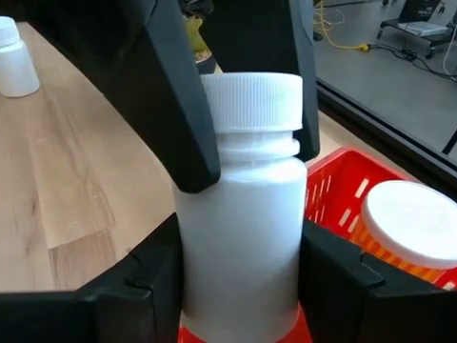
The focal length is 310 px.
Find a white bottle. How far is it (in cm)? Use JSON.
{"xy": [241, 219], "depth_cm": 7.4}
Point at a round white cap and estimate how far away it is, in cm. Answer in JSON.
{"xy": [419, 224], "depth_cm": 12.8}
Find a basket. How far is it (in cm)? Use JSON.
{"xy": [347, 172], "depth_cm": 18.7}
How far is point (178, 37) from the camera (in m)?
0.065
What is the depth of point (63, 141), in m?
0.273
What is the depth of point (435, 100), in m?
2.089
